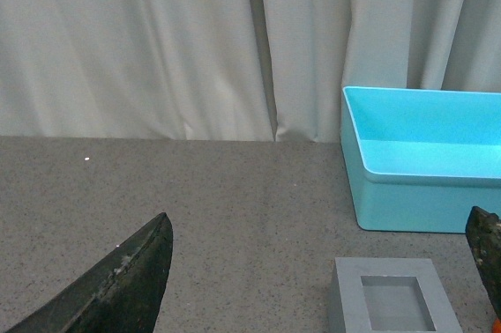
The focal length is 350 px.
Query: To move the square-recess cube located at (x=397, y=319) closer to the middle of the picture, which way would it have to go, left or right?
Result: left
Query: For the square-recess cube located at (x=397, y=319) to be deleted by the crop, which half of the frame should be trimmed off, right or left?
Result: right
